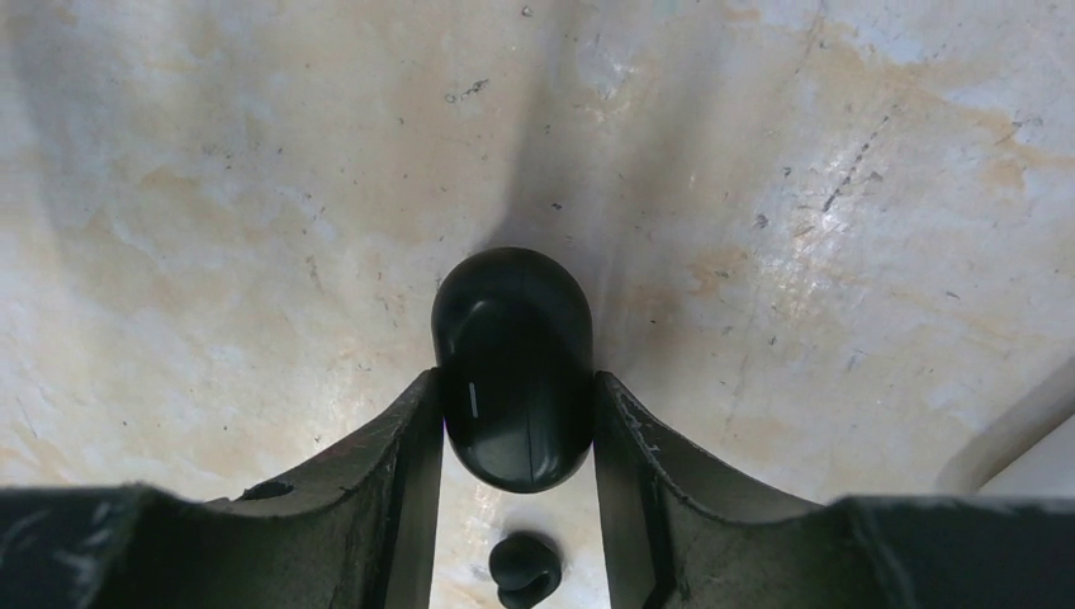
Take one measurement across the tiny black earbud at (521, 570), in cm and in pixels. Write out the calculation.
Actual size ≈ 2.3 cm
Edges: (489, 570), (560, 570)
Size in the image = 560 − 489 = 71 px
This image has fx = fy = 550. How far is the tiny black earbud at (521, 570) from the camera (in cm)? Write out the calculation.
Depth = focal length × actual size / size in the image = 550 × 2.3 / 71 = 17.8 cm
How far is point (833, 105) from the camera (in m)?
0.11
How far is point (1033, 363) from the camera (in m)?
0.12
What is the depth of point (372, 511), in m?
0.08
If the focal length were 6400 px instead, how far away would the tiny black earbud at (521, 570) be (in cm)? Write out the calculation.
Depth = focal length × actual size / size in the image = 6400 × 2.3 / 71 = 207.3 cm
